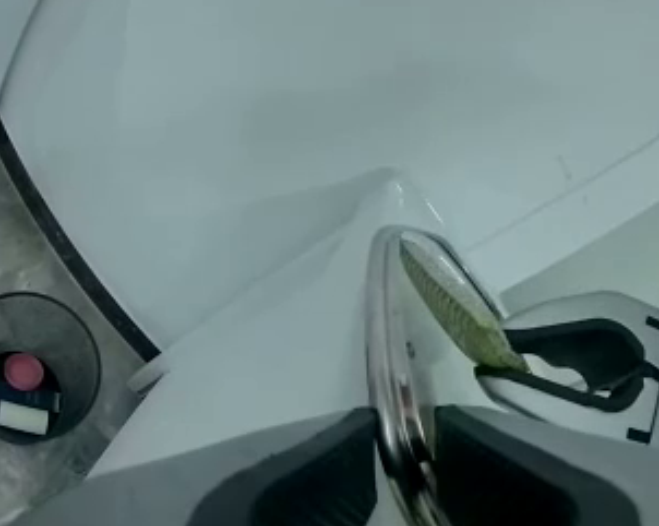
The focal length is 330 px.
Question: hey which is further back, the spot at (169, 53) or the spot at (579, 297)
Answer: spot at (169, 53)

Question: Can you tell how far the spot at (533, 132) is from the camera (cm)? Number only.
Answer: 37.7

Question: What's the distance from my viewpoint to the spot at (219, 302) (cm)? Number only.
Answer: 65.9

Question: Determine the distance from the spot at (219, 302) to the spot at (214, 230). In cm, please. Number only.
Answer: 15.2

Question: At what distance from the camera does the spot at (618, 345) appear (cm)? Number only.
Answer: 14.6

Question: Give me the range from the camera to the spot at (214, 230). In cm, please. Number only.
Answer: 59.0

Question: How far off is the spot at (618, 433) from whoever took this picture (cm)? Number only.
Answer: 12.1

